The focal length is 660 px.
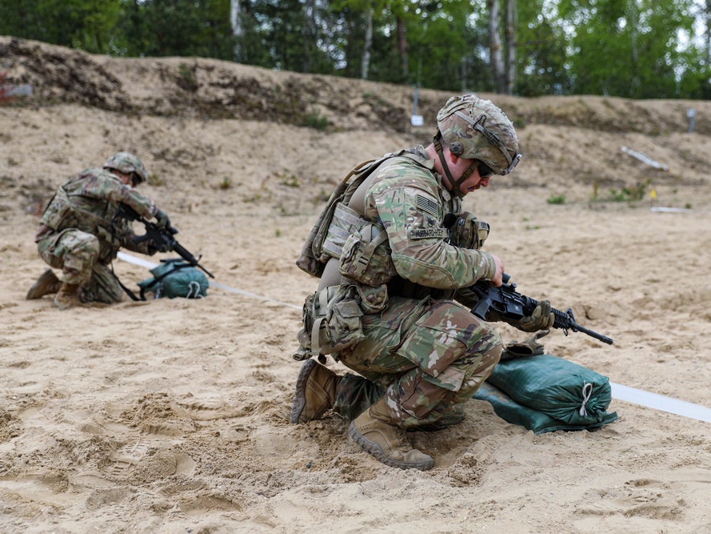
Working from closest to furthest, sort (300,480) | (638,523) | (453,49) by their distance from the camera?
(638,523)
(300,480)
(453,49)

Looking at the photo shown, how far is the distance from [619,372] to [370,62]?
17204mm

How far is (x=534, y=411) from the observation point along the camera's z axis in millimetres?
3221

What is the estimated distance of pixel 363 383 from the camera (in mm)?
3385

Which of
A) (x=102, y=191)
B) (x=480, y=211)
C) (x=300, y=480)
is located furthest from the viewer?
(x=480, y=211)

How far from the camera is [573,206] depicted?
479 inches

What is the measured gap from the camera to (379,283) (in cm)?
290

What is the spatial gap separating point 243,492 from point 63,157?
9951mm

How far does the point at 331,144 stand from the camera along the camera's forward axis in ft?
46.0

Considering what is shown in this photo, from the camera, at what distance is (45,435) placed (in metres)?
2.87

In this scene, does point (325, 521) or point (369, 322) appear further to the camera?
point (369, 322)

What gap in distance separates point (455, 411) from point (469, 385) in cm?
35

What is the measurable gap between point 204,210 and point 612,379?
7.73 meters

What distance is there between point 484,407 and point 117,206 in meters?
3.89

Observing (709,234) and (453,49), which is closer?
(709,234)

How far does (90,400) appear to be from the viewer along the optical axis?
3337mm

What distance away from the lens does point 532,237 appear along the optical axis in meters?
8.76

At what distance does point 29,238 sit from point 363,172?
6.58m

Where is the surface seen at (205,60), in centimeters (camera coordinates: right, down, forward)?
(-333, -457, 1468)

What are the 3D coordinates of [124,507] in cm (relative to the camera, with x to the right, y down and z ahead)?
(-83, 86, 239)

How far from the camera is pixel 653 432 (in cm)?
316

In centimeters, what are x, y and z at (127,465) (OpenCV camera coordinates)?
(-93, 81, 272)

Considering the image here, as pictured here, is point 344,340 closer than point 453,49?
Yes
